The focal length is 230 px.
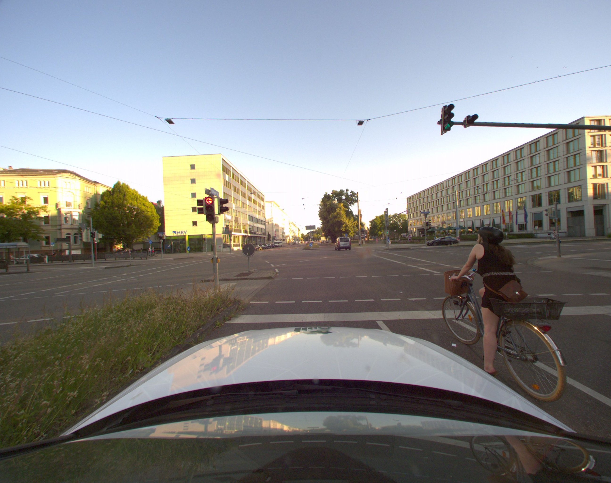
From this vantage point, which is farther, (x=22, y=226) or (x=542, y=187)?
(x=542, y=187)

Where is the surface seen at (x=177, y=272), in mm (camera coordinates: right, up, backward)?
(-8585, -2043, -14827)

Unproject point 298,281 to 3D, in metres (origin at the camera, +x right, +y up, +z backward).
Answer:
(-0.46, -1.62, -9.17)

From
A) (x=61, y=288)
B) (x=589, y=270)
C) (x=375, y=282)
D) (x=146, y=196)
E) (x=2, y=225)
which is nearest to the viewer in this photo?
(x=375, y=282)

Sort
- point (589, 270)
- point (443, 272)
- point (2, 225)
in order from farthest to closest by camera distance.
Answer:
point (2, 225)
point (589, 270)
point (443, 272)

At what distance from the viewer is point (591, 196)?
4368 cm

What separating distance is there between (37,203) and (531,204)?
347ft

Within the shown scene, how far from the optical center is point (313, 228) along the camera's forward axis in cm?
4640

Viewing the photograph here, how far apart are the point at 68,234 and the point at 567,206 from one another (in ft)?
329

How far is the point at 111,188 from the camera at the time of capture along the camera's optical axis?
1833 inches

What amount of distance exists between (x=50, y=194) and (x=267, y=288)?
201ft

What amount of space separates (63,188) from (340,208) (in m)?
58.1

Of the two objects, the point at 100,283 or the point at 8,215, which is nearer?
the point at 100,283

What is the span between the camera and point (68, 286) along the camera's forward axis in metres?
11.3

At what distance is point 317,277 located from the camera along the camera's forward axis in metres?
9.97

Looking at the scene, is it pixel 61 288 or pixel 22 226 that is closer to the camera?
pixel 61 288

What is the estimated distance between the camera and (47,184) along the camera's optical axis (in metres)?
43.9

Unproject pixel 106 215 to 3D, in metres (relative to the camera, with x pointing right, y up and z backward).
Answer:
(-38.32, 4.56, -43.07)

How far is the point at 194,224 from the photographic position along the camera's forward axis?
58.1m

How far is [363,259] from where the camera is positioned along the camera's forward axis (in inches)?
680

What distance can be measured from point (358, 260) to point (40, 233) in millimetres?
58833

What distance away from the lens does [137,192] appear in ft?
175

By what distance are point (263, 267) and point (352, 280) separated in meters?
7.22
